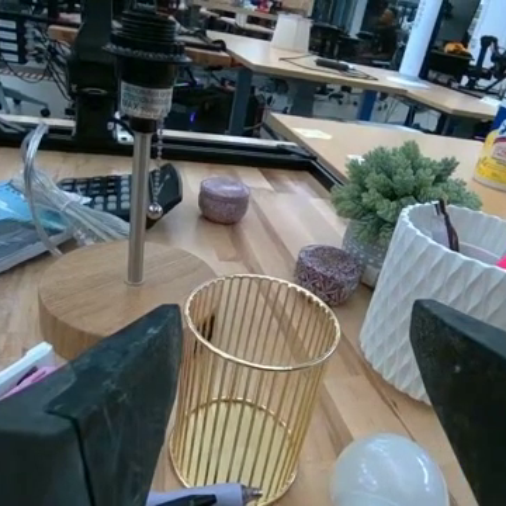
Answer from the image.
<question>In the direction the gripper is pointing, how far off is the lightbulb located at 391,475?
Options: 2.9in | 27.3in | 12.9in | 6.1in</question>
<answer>2.9in</answer>
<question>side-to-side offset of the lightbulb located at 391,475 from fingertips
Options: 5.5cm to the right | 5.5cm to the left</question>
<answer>5.5cm to the right</answer>
